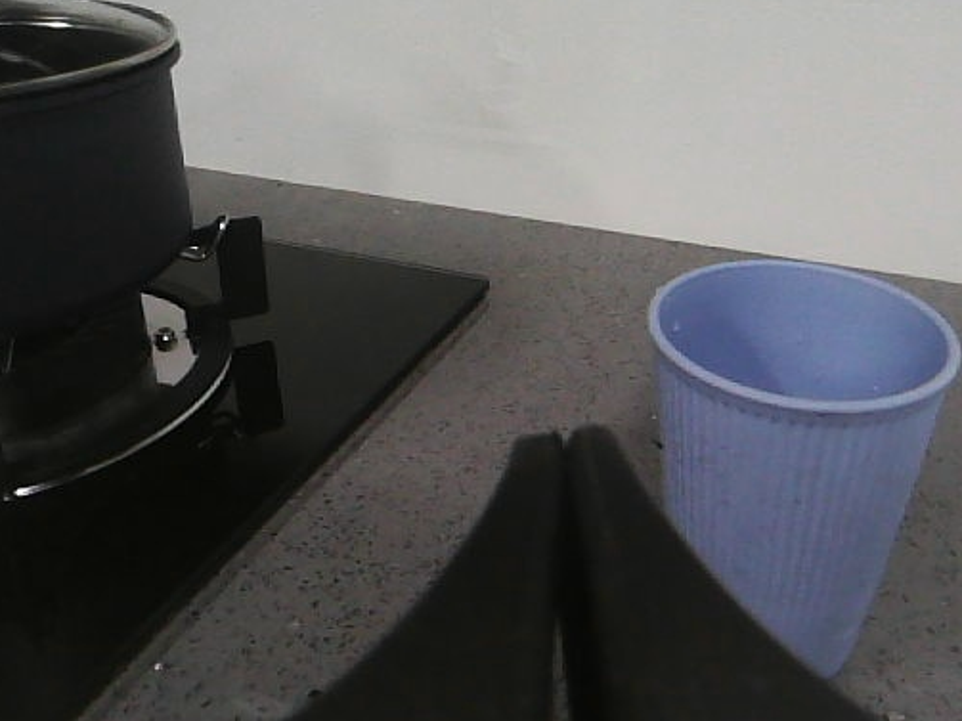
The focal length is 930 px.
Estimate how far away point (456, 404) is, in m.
0.409
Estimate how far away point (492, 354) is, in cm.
45.0
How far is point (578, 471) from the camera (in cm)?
9.8
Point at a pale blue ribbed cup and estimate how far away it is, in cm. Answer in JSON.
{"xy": [804, 371], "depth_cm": 30.2}
